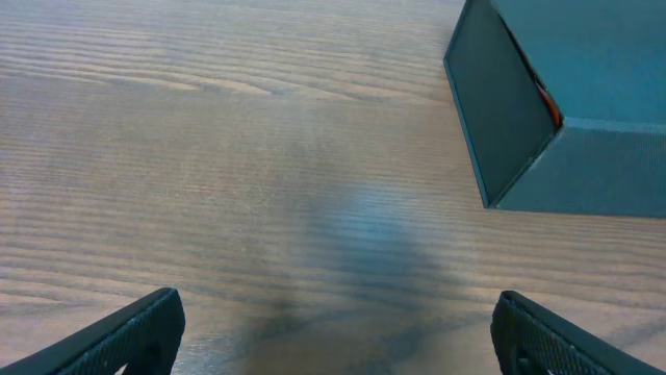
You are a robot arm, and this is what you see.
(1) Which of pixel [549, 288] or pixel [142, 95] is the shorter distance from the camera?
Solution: The nearer one is pixel [549, 288].
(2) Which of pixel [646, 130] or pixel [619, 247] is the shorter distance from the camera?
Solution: The nearer one is pixel [646, 130].
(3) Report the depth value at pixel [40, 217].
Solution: About 21.3 centimeters from the camera.
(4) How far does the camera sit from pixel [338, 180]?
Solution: Around 24.9 centimeters.
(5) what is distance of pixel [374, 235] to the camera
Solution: Around 22.6 centimeters.
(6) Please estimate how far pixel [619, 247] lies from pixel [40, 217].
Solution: It comes to 39.1 centimeters.
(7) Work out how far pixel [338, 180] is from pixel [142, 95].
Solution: approx 18.3 centimeters
